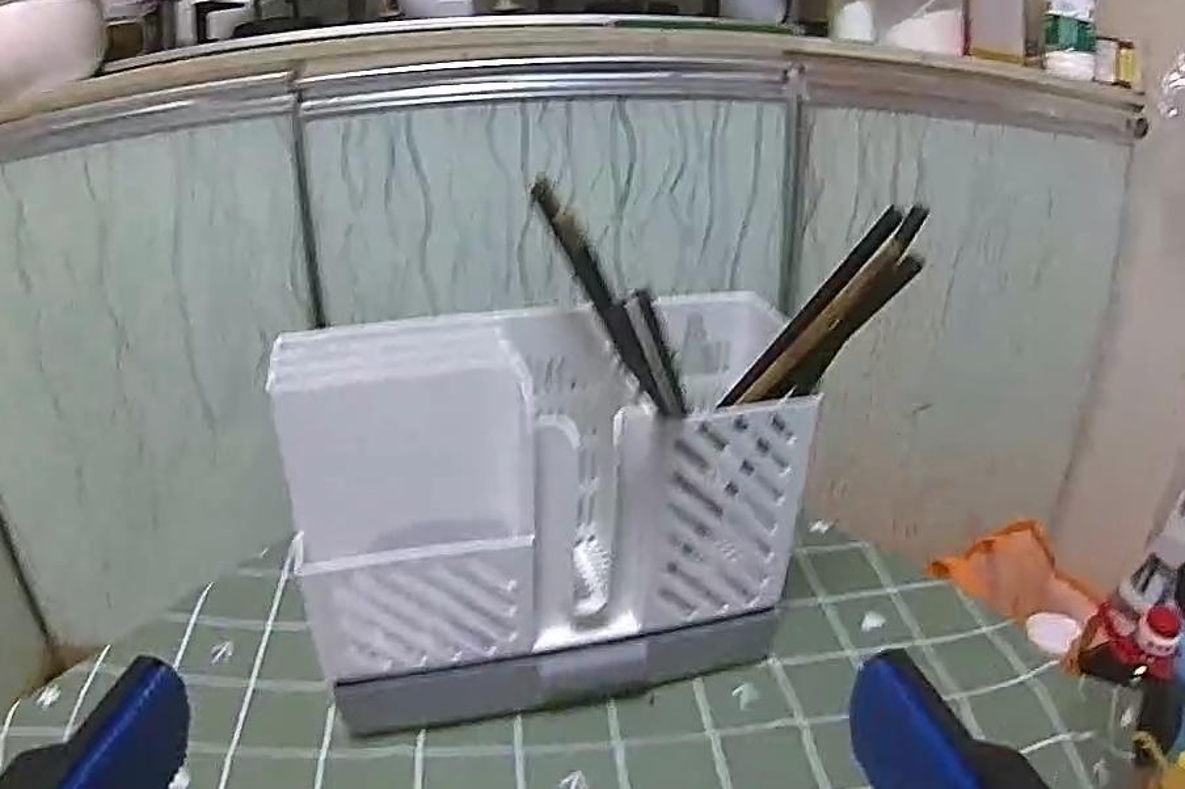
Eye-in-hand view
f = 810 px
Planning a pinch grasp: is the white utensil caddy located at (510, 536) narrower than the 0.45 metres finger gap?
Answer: Yes
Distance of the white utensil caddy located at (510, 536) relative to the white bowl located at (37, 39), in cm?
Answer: The direct distance between the white bowl located at (37, 39) and the white utensil caddy located at (510, 536) works out to 68.1 centimetres.
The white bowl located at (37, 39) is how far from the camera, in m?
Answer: The distance between the lens and the white bowl located at (37, 39) is 0.609 metres.
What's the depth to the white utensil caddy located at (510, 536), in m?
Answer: The depth of the white utensil caddy located at (510, 536) is 0.356 metres.
